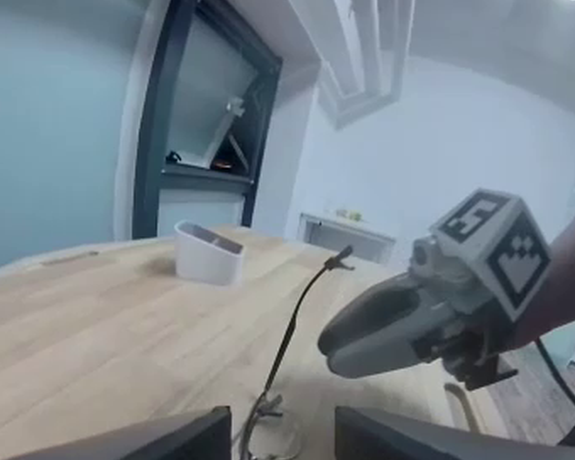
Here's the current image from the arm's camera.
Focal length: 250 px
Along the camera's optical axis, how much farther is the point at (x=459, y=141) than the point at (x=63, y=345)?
approximately 85.2 inches
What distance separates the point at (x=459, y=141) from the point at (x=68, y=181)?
approximately 120.6 inches
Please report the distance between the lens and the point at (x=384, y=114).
approximately 102.1 inches
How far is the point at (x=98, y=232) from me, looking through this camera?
approximately 34.5 inches
